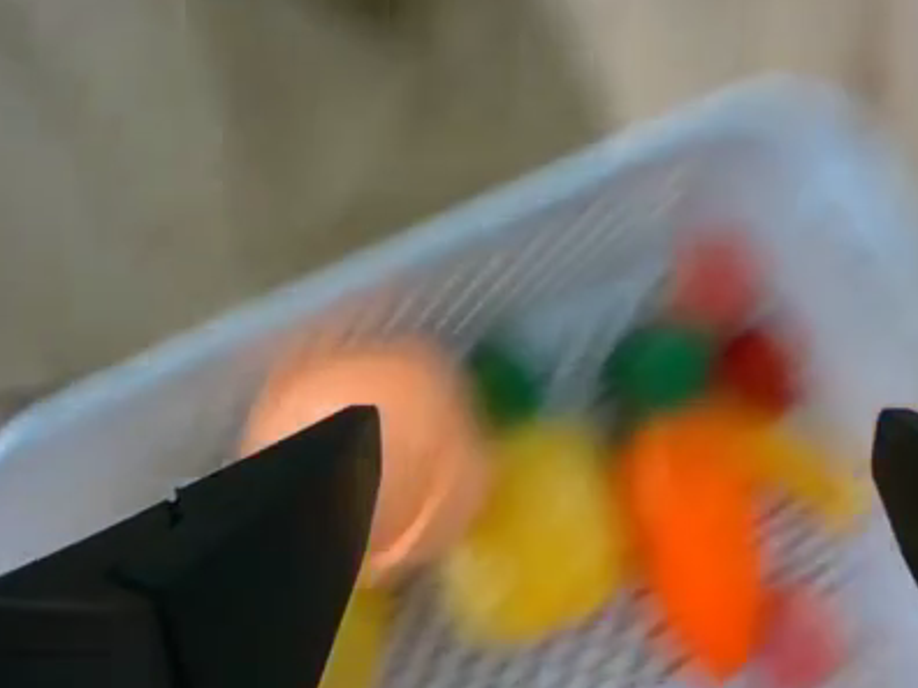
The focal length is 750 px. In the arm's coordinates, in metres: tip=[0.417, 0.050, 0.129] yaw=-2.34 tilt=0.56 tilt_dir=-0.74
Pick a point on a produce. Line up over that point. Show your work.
Produce: pixel (580, 489)
Going straight down, the gripper lands at: (608, 452)
Offset right in the image: about -0.008 m
Offset up in the image: about -0.010 m
Image right, in the arm's axes = (cos(yaw), sin(yaw)) = (cos(-2.34), sin(-2.34)) = (-0.696, -0.718)
Image up, in the arm's axes = (-sin(yaw), cos(yaw)) = (0.718, -0.696)
Move = offset right * image right + offset up * image up = -0.008 * (-0.696, -0.718) + (-0.010) * (0.718, -0.696) = (-0.002, 0.013) m
Goal = tip + move = (0.417, 0.050) + (-0.002, 0.013) = (0.415, 0.063) m
Distance to move = sqrt((-0.002)^2 + 0.013^2) = 0.013 m
Already lined up (within 0.02 m)? 0.013 < 0.02, so yes
